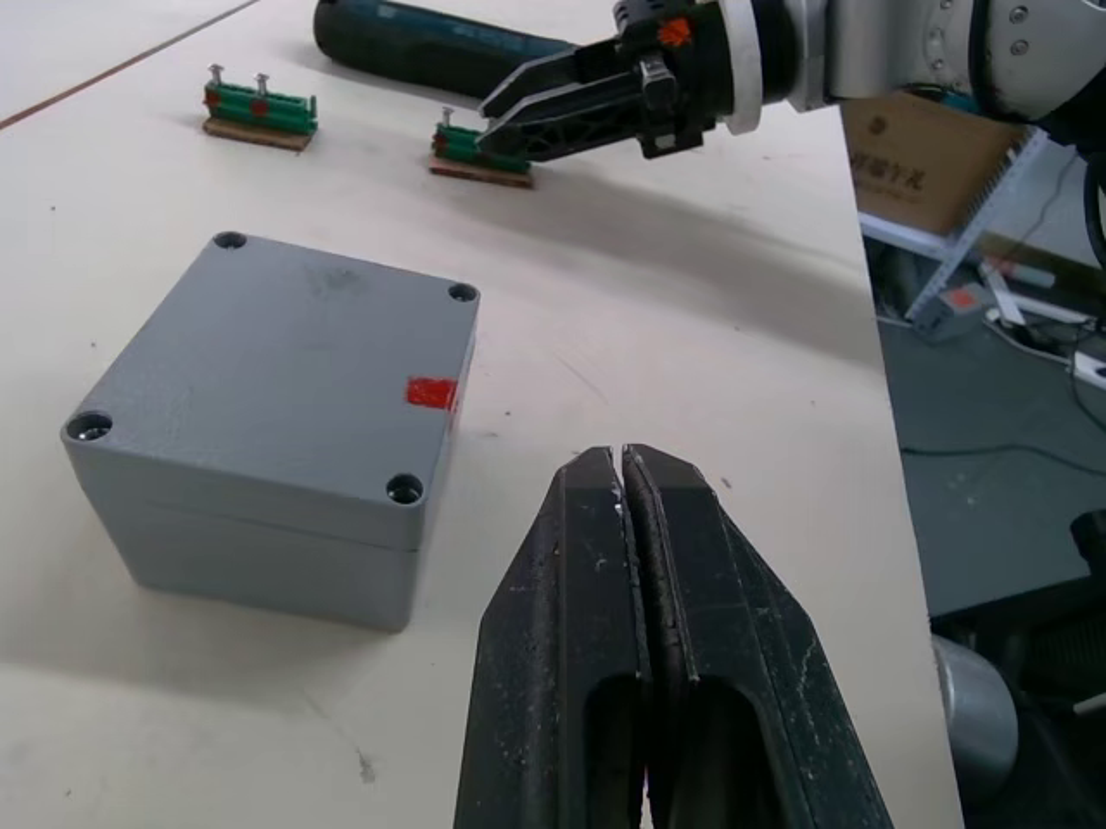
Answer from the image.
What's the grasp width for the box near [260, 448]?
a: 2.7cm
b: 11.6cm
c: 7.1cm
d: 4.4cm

c

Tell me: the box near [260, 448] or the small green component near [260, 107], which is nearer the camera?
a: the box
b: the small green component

a

